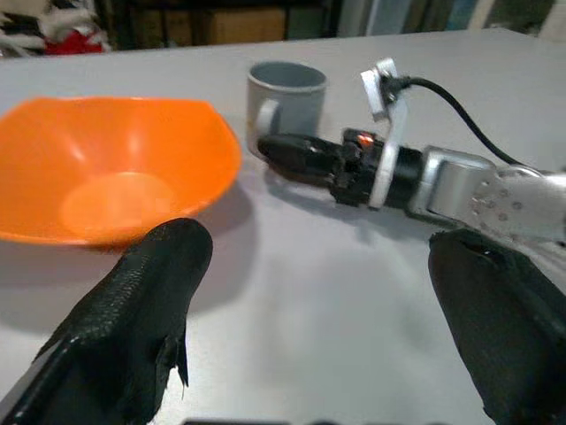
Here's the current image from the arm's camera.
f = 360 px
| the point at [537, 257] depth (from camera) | 29.3 centimetres |
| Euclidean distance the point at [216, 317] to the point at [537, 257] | 26.1 centimetres |
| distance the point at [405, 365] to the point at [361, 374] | 2.9 centimetres |
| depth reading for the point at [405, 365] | 21.2 centimetres |
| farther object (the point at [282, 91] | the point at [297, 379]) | the point at [282, 91] |
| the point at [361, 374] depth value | 20.5 centimetres |
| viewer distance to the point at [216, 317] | 22.4 centimetres |
